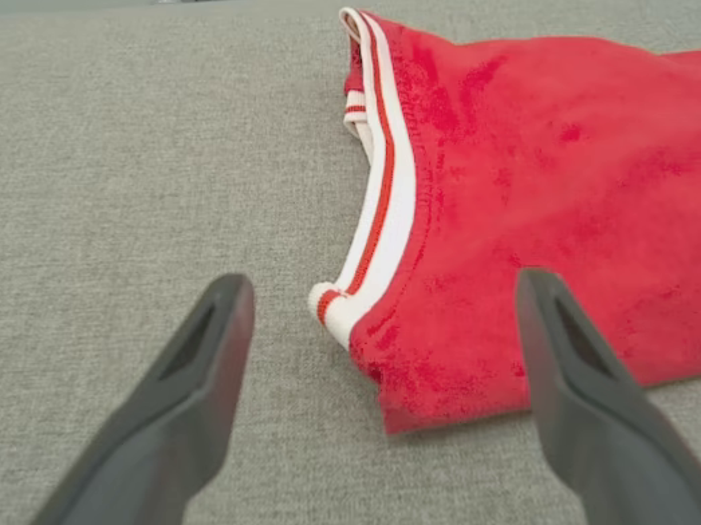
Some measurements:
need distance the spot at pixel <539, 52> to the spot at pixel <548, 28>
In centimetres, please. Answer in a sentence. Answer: The estimated distance from the spot at pixel <548, 28> to the spot at pixel <539, 52> is 6.5 centimetres.
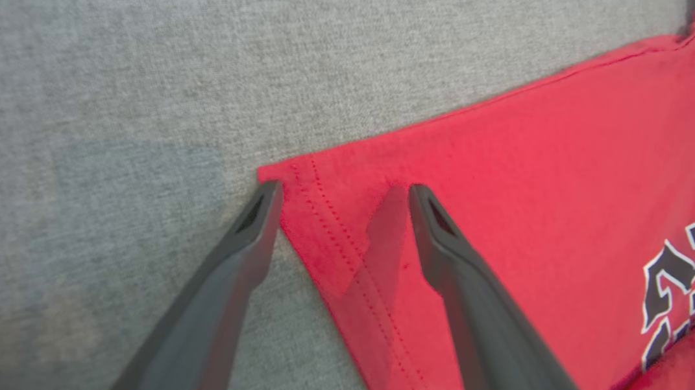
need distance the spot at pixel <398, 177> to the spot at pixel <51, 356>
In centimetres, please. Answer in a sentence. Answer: The estimated distance from the spot at pixel <51, 356> to the spot at pixel <398, 177> is 10.9 centimetres.
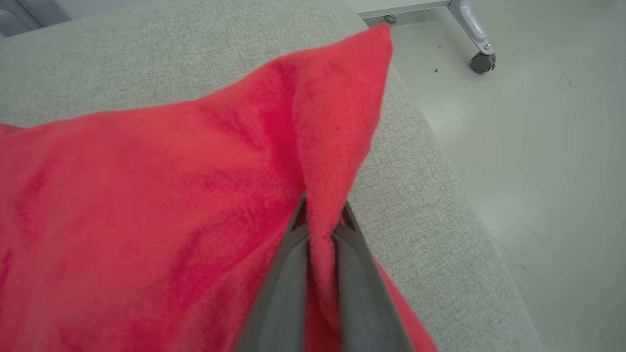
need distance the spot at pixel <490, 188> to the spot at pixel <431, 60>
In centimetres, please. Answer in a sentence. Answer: The estimated distance from the spot at pixel <431, 60> to the spot at pixel <490, 188> is 34.4 centimetres.
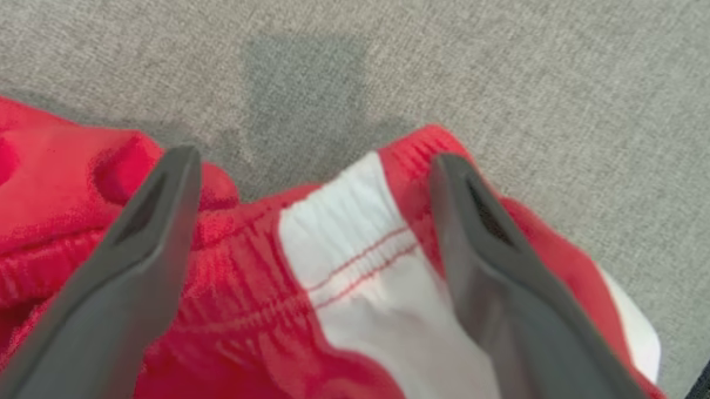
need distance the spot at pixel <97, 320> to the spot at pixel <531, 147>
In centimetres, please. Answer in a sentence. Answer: The estimated distance from the spot at pixel <531, 147> to the spot at pixel <97, 320> is 13.6 centimetres.
